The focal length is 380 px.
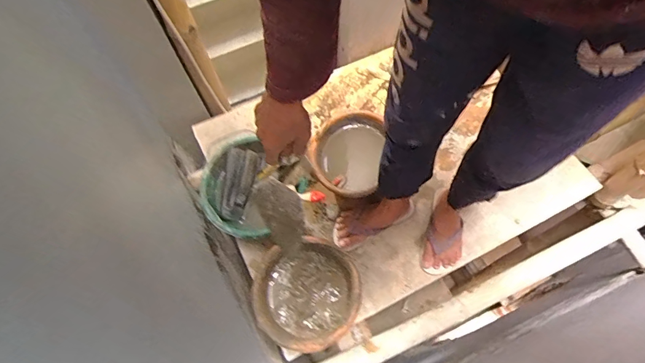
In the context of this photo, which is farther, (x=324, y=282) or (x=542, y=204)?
(x=542, y=204)

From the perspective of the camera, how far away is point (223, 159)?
99.9cm

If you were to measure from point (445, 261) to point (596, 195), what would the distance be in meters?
0.502

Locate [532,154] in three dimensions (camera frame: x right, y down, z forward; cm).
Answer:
(34.5, -4.4, 62.7)

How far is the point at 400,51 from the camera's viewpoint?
1.937 feet

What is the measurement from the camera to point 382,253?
3.506 ft

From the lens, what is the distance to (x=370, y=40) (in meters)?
1.271

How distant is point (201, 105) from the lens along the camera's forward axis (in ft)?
3.996

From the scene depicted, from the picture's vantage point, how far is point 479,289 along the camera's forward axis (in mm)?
1024

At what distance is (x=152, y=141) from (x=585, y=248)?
1246mm

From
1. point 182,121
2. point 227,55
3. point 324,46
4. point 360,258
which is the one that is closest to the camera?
point 324,46

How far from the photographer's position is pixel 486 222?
1075 millimetres

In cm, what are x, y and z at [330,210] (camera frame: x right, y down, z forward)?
(2.2, 8.3, 111.4)

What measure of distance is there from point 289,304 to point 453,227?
1.601ft

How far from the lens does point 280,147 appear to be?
576 mm

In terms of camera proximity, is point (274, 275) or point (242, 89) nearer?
point (274, 275)

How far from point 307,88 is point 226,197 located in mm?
534

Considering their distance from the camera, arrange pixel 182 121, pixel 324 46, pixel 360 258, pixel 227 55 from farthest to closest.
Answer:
pixel 227 55 > pixel 182 121 > pixel 360 258 > pixel 324 46

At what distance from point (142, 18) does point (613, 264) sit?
2.024 meters

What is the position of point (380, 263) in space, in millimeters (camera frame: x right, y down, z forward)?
(161, 225, 1059)

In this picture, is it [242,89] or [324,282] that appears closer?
[324,282]

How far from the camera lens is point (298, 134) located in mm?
560

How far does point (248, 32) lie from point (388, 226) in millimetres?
1567
